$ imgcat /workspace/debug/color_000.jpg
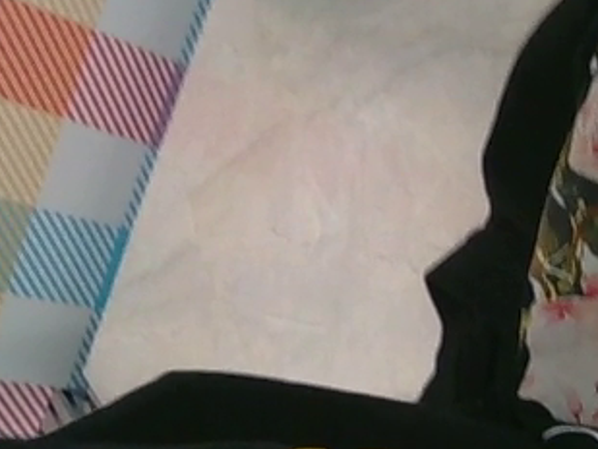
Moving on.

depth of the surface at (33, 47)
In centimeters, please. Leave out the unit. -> 68.1
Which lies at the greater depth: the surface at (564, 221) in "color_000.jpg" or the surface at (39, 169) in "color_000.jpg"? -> surface at (39, 169) in "color_000.jpg"
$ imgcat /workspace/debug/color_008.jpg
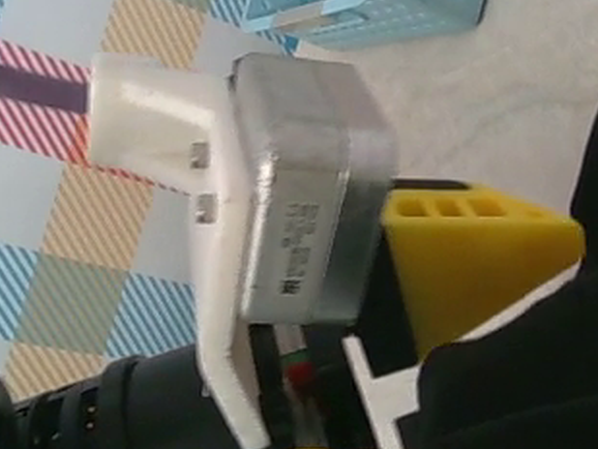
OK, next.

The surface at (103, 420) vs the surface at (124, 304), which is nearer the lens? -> surface at (103, 420)
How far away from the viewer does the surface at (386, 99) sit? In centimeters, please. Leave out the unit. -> 55.3
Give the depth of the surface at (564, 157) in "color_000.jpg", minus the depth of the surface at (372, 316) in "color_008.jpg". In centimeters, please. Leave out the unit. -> 5.2
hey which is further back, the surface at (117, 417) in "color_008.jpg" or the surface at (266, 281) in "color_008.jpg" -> surface at (117, 417) in "color_008.jpg"
